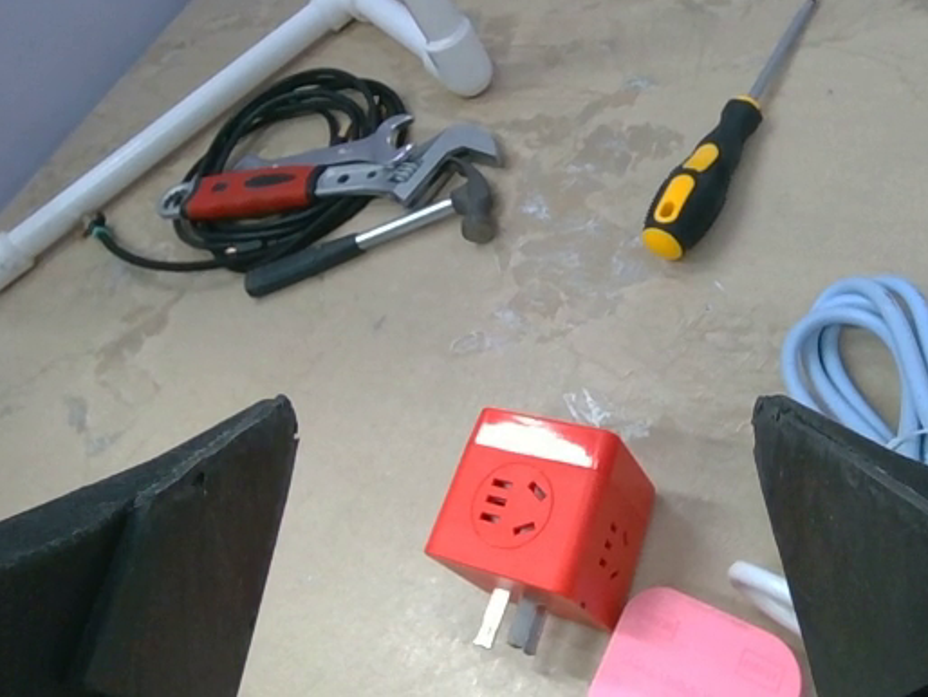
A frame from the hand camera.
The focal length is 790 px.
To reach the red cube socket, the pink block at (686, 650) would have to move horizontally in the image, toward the left.
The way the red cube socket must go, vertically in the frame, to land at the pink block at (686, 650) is down.
